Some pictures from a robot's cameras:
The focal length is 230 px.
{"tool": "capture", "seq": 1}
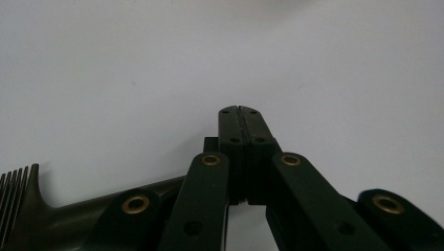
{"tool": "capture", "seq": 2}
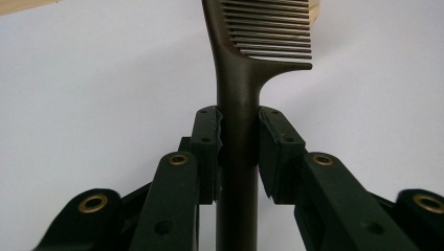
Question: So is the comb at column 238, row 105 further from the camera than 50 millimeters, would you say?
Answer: yes

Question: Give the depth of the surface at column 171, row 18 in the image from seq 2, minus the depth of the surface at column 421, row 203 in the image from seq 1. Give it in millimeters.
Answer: 147 millimeters

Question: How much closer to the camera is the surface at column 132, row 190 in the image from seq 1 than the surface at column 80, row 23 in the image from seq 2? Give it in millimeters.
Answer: 187 millimeters

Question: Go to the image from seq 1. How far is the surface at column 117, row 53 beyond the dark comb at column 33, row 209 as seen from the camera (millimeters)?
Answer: around 58 millimeters

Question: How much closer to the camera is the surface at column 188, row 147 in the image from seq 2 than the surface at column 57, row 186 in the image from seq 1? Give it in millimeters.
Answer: 24 millimeters

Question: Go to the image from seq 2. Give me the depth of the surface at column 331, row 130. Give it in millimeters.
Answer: around 193 millimeters

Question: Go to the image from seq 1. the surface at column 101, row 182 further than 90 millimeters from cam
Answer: yes

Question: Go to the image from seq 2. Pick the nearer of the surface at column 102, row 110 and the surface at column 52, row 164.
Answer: the surface at column 52, row 164

